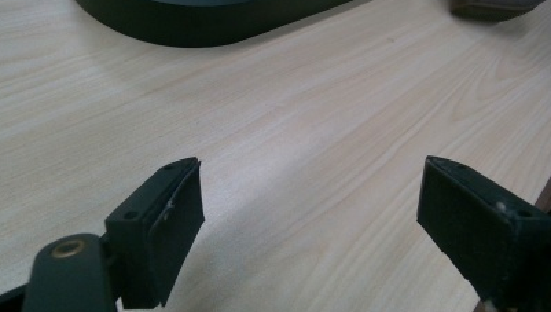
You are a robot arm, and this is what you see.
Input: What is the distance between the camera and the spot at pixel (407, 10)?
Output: About 26.8 cm
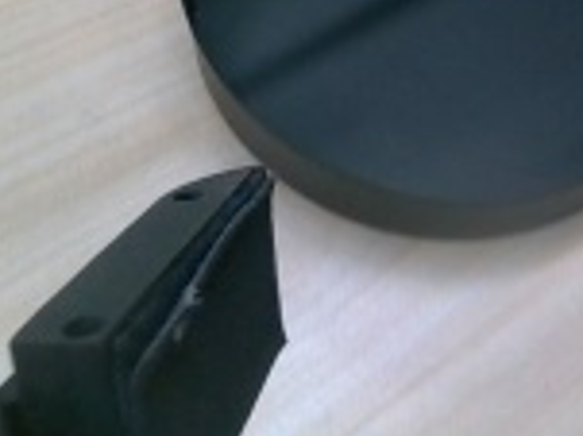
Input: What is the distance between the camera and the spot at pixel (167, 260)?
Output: About 8.1 cm
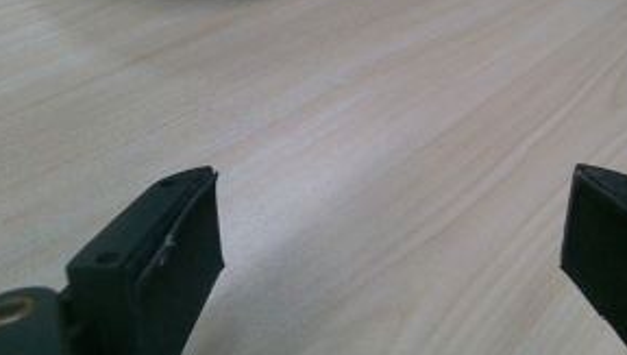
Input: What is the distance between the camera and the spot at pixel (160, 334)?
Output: About 7.4 cm
